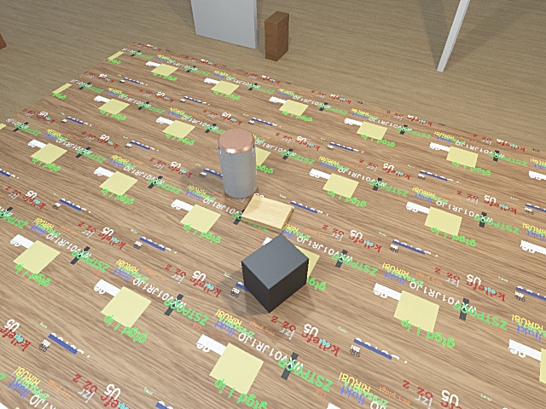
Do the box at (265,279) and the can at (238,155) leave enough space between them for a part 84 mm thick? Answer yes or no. Yes.
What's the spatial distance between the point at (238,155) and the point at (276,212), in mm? 126 mm.
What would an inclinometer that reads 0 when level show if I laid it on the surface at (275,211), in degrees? 0 degrees.
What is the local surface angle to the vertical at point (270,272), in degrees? 90 degrees.
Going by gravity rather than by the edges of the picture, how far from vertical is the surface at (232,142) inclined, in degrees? 90 degrees.
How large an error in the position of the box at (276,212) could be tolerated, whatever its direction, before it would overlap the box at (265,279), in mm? 55 mm.
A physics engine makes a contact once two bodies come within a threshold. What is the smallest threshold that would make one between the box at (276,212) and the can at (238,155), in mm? 9 mm.
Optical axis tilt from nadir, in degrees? 42 degrees.
